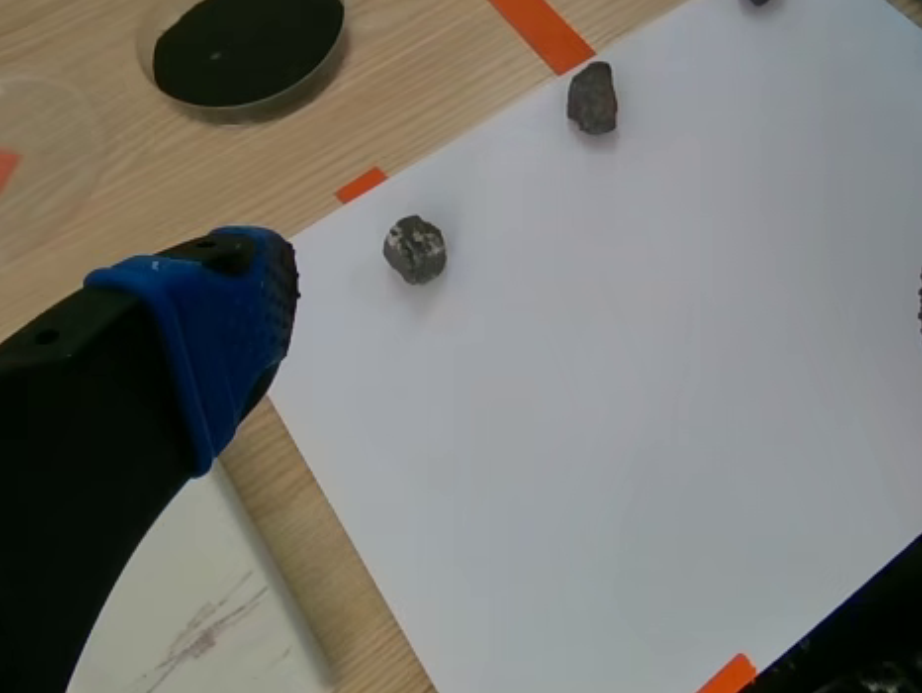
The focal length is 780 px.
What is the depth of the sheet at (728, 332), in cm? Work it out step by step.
Physical span ≈ 17.5 cm
Edges: (612, 137), (872, 572)
Span in pixels = √((872 − 612)² + (572 − 137)²) = 507 px
Depth = focal length × physical span / span in pixels = 780 × 17.5 / 507 = 26.9 cm
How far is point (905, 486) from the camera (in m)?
0.24
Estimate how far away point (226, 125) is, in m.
0.32
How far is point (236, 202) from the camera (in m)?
0.30
